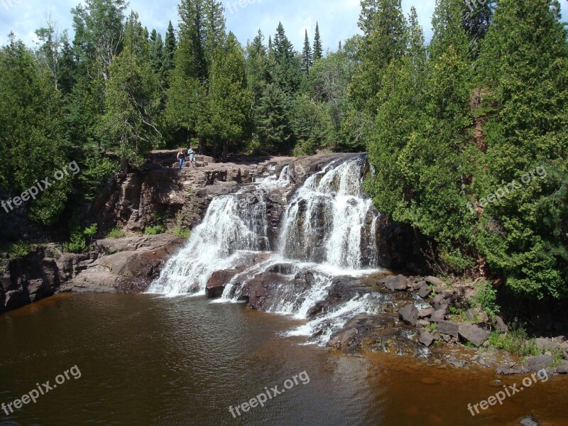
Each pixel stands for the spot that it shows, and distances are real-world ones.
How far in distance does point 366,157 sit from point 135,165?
1590cm

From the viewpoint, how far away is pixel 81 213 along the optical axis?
25.9m

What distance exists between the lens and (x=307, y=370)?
1284cm

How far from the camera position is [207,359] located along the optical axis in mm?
13734

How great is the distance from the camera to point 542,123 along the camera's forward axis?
12.4 m

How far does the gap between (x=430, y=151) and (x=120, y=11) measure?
32.4 metres

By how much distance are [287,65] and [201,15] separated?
2671 cm

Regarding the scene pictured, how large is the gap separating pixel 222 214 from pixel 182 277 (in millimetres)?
5115

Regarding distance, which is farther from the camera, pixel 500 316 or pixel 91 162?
pixel 91 162

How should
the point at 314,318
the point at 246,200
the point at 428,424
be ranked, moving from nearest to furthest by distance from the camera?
the point at 428,424, the point at 314,318, the point at 246,200

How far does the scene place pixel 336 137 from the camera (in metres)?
41.0

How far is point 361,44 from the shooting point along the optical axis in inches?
1189

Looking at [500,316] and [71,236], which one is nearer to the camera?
[500,316]

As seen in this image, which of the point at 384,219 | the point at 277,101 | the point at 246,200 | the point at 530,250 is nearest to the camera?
the point at 530,250

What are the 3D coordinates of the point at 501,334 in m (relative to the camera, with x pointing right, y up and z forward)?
(7.22, -4.04, 13.45)

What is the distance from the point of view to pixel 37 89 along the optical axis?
2403 centimetres

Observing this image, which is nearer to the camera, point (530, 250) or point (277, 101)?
point (530, 250)

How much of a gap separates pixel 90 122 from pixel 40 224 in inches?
345

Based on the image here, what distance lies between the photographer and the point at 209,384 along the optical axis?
12242mm

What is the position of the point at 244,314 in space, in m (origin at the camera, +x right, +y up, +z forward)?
(-1.75, -4.49, 17.98)

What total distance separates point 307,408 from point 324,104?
1561 inches

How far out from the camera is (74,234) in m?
24.8

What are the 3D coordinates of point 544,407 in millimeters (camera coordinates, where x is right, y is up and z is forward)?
(6724, -5018, 10477)
